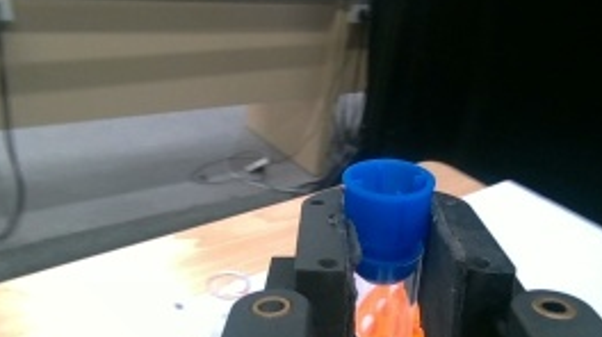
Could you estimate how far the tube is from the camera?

Its depth is about 100 millimetres.

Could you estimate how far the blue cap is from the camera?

Its depth is about 114 millimetres.

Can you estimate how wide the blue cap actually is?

Something like 16 millimetres.

